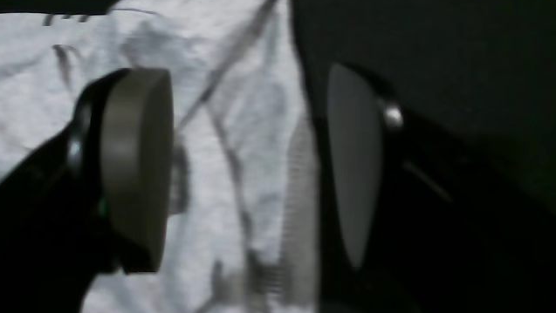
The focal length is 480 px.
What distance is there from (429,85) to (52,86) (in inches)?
8.79

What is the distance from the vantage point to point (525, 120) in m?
0.26

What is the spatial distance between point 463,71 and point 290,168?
112 millimetres

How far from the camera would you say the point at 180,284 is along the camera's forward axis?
0.24m

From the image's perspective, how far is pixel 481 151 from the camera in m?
0.26

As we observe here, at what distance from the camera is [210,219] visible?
24.7cm

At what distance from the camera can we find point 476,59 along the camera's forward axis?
0.896 feet

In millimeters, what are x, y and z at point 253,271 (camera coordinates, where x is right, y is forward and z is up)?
(-13, 248, -57)

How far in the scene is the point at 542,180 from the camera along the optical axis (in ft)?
0.84

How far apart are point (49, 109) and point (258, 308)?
0.555ft

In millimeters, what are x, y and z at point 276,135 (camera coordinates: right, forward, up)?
(-2, 262, 12)

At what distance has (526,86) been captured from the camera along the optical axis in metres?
0.27

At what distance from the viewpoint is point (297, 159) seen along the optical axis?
26.0 cm

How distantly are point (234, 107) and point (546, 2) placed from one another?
0.619ft

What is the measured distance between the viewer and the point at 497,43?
0.27 m

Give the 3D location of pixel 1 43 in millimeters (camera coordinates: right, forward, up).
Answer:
(-185, 302, 76)

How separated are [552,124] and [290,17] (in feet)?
0.50

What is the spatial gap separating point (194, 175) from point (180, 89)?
4.9 cm
